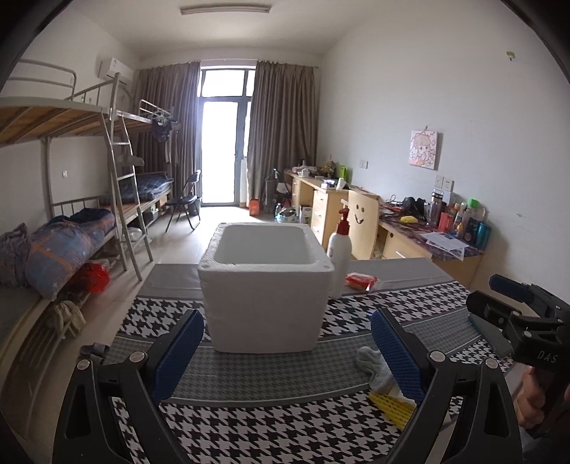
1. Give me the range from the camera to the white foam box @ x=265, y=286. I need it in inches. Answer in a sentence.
The white foam box @ x=265, y=286 sits 10.5 inches from the camera.
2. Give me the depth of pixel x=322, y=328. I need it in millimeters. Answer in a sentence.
The z-distance from the camera to pixel x=322, y=328 is 393 millimeters.
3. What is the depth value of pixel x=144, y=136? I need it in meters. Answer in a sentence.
The distance from the camera to pixel x=144, y=136 is 2.858 meters.
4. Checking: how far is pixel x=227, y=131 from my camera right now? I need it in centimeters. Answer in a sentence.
Pixel x=227, y=131 lies at roughly 335.2 centimeters from the camera.
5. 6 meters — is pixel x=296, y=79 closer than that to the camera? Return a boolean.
true
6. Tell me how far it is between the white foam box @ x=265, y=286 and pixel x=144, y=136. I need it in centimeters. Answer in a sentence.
The distance from the white foam box @ x=265, y=286 to pixel x=144, y=136 is 407.7 centimeters.
